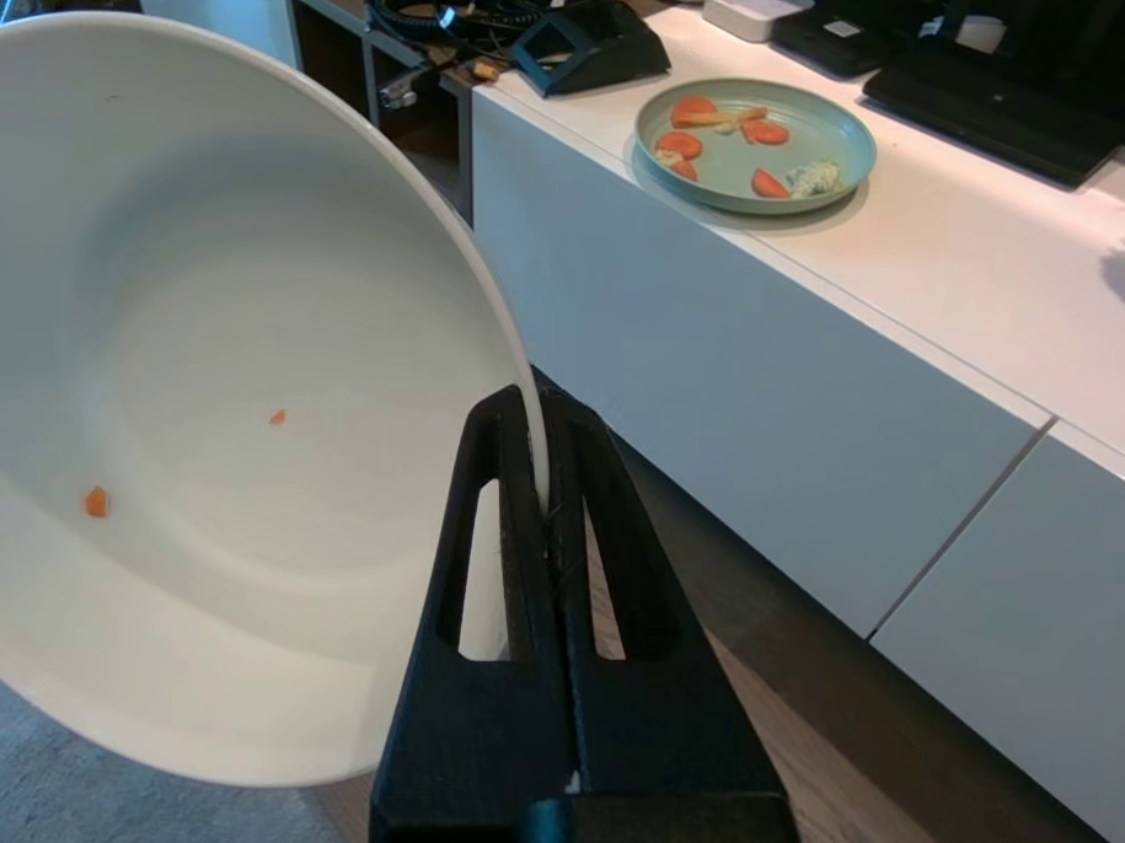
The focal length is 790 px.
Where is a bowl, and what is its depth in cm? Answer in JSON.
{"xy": [830, 135], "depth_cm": 67.6}
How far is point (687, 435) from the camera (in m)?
0.79
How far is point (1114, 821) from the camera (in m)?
0.62
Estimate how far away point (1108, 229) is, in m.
0.61
